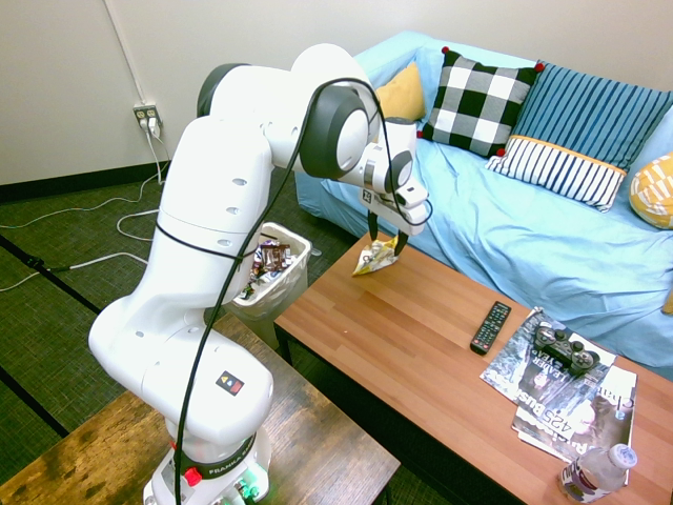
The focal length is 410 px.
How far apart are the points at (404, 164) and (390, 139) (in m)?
0.063
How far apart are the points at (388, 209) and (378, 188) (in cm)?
16.0
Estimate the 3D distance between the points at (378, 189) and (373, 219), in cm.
22.9
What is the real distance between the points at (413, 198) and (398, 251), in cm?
17.7
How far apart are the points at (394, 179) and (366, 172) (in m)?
0.059
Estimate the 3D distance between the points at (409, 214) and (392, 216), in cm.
7.0
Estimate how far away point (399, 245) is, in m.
1.035
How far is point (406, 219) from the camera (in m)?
0.962
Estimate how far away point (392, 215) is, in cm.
99.7
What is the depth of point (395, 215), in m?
0.987
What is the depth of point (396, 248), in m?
1.047
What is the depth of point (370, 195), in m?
1.041
